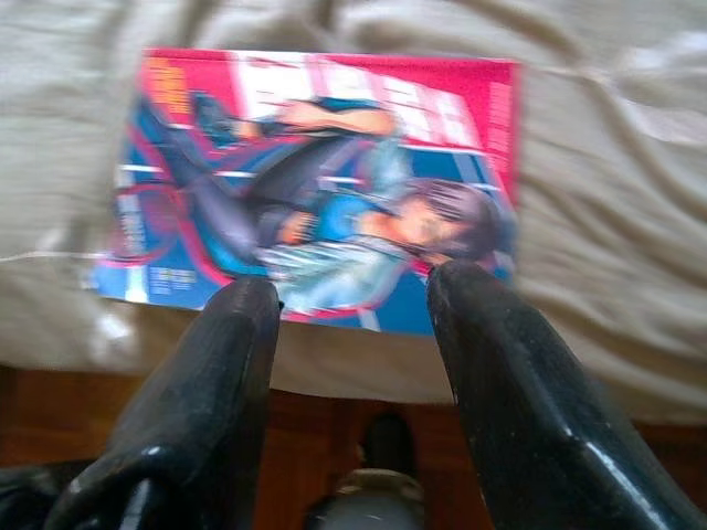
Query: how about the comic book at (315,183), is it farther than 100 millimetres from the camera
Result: yes
